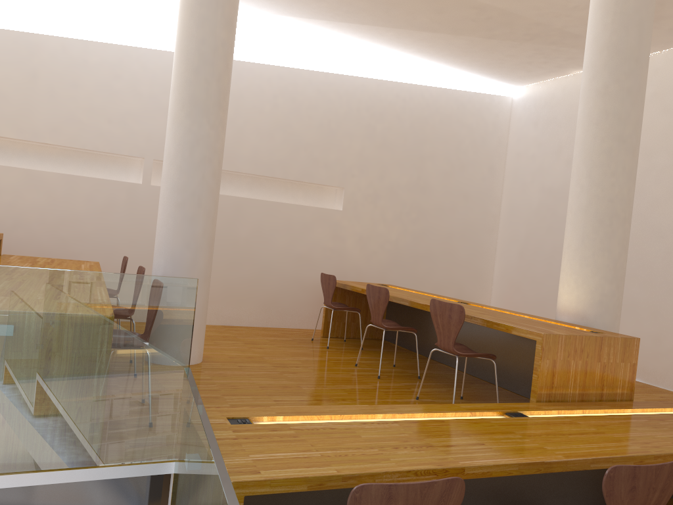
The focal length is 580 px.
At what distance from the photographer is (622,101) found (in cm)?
398

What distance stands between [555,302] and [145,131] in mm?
4765

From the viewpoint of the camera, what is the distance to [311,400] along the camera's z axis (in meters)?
3.62

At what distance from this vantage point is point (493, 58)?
6.44 metres

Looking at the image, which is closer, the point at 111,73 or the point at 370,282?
the point at 111,73

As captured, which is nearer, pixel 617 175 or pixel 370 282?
pixel 617 175

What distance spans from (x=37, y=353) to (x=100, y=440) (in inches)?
16.8

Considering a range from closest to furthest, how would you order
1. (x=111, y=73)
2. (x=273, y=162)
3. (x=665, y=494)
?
1. (x=665, y=494)
2. (x=111, y=73)
3. (x=273, y=162)

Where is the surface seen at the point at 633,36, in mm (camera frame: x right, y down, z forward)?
(2026, -1471, 3971)

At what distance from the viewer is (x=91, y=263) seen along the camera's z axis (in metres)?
4.98

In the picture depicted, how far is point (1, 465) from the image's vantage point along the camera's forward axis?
215 centimetres

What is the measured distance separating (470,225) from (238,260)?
9.86 feet

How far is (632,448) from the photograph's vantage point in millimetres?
2541

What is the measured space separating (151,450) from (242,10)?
475 centimetres

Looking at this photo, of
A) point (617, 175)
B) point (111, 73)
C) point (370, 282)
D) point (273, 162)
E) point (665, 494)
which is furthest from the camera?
point (370, 282)

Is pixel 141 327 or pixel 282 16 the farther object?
pixel 282 16

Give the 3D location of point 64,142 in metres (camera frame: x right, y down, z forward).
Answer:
(-2.58, -1.04, 5.53)

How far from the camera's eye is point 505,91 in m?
7.65

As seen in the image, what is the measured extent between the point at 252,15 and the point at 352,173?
1991 millimetres

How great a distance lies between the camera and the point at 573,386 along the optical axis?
3.33 meters

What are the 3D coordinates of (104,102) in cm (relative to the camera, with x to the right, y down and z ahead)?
(-224, -145, 564)

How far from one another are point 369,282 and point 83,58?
12.4 ft

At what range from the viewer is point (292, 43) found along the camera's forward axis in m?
6.48
